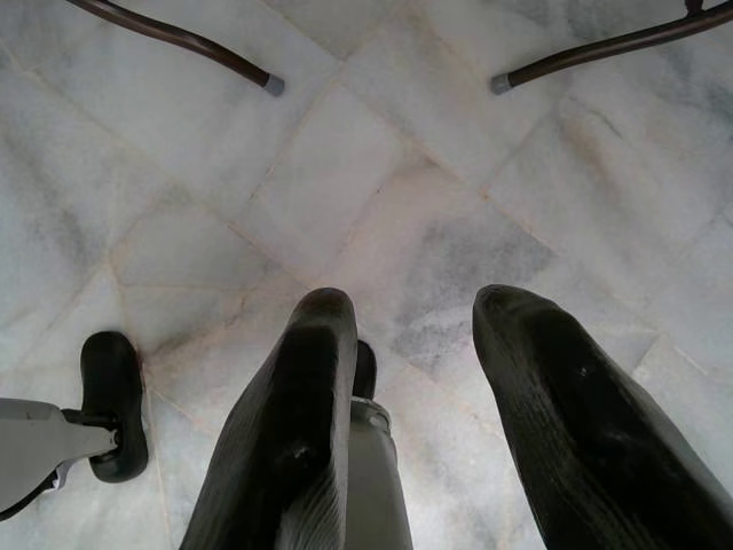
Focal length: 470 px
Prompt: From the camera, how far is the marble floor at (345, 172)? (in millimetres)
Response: Around 659 mm.

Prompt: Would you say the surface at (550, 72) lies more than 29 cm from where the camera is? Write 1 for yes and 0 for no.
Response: 1

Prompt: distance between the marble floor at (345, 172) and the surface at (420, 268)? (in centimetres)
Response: Around 17 cm.

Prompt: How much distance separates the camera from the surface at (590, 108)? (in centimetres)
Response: Around 67 cm.

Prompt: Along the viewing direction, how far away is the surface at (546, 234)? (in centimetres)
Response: Around 65 cm.

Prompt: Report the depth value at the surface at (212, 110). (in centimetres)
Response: Around 67 cm.

